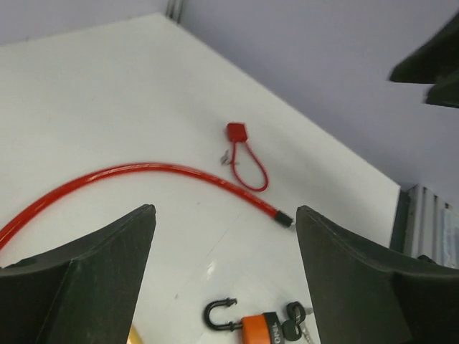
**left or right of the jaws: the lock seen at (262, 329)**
Right!

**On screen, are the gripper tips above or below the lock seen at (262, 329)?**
Above

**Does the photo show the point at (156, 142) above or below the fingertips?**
Above

